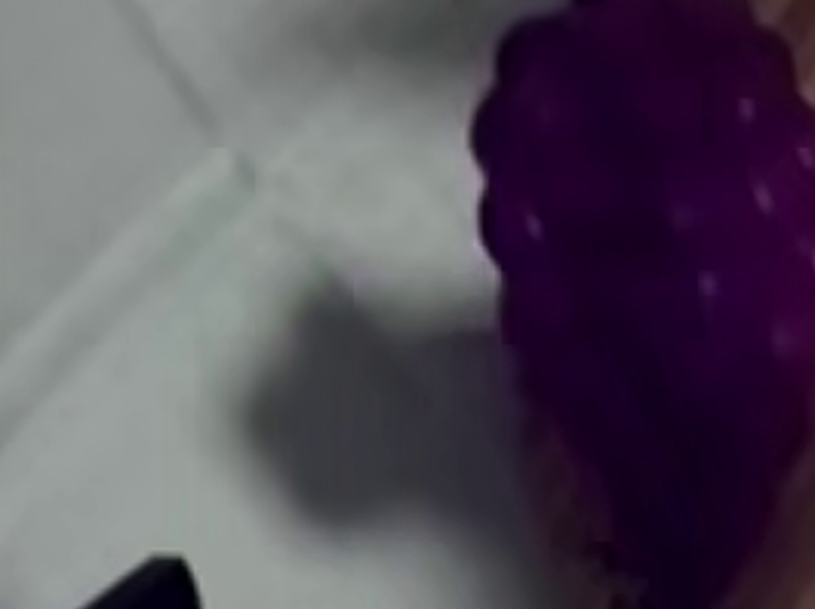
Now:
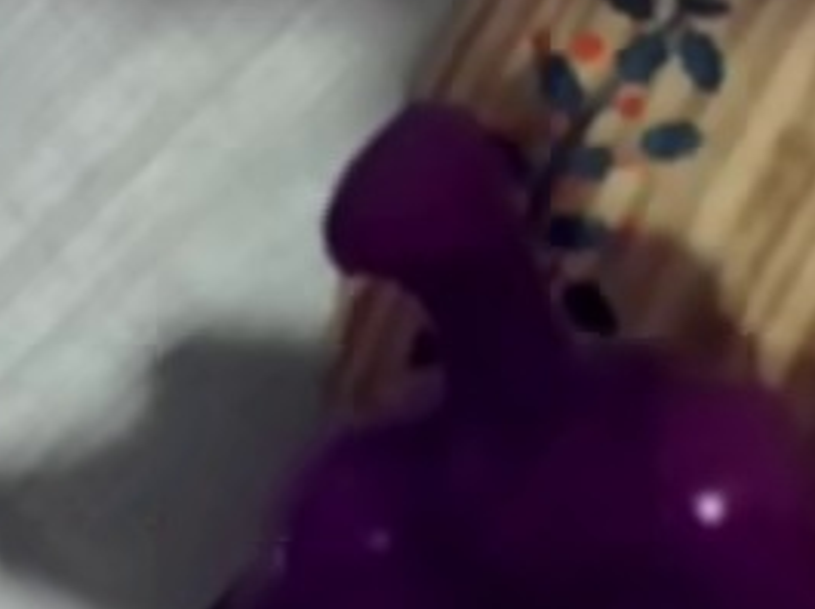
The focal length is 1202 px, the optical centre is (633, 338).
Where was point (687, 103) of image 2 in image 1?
out of view
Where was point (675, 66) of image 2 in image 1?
out of view
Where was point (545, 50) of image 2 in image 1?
out of view
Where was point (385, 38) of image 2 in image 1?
out of view
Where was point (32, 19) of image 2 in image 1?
out of view
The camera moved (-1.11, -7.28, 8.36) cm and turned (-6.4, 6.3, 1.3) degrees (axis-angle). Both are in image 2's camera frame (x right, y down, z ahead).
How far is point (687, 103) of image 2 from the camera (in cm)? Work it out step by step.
In image 1: out of view, so can't triangulate
Depth by eye ≈ 14.0 cm
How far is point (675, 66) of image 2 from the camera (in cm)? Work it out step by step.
In image 1: out of view, so can't triangulate
Depth by eye ≈ 13.9 cm
